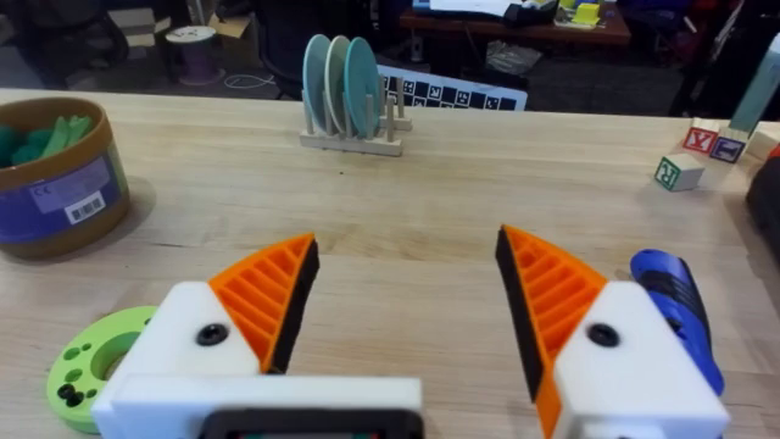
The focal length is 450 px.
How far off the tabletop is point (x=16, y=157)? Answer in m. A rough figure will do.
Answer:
0.07
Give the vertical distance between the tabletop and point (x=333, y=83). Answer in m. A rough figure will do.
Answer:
0.09
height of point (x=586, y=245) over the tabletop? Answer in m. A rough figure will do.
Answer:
0.00
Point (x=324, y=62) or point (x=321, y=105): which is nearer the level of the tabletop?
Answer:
point (x=321, y=105)
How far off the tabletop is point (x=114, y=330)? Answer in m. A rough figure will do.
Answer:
0.02
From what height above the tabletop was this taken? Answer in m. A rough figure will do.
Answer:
0.29
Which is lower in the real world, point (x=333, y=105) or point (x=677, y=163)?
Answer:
point (x=677, y=163)
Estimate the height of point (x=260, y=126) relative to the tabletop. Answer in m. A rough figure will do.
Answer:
0.00
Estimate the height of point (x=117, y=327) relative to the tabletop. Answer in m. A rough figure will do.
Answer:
0.02
